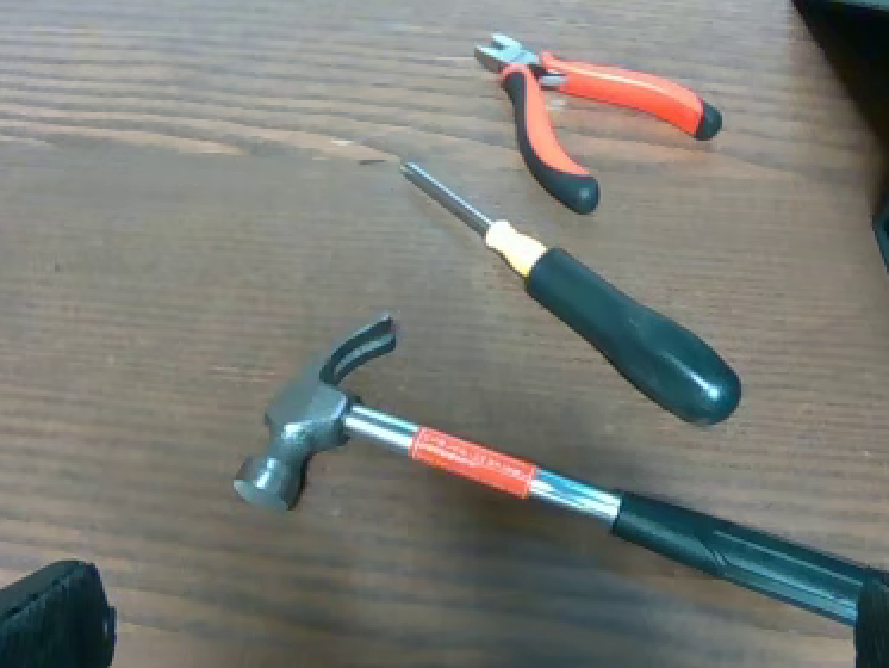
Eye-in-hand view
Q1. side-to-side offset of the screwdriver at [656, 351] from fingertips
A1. The left/right gap between the gripper fingers and the screwdriver at [656, 351] measures 5.0 centimeters right.

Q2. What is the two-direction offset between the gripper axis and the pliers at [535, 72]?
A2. To line the gripper up with the pliers at [535, 72] in its own frame, it should move 1.9 centimeters right and 3.0 centimeters up.

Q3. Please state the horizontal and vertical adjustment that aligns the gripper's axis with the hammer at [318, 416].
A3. The alignment correction needed for the hammer at [318, 416] in the gripper frame is 4.8 centimeters left and 4.2 centimeters down.

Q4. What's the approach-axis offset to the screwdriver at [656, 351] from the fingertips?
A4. Only counting the approach direction, the screwdriver at [656, 351] is forward of the fingertip plane by 13.5 centimeters.

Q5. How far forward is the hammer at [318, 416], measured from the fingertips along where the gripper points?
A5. In the gripper's forward direction, the gap from the tips to the hammer at [318, 416] measures 11.4 centimeters.

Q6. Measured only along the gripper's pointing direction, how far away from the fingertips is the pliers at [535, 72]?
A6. For the fingertips to be even with the pliers at [535, 72], the arm must advance 26.7 centimeters.

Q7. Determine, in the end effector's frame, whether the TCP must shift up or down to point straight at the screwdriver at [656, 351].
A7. To aim directly at the screwdriver at [656, 351], the end effector must shift, in its own frame, down.

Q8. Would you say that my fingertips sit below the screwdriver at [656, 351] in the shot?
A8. Yes.

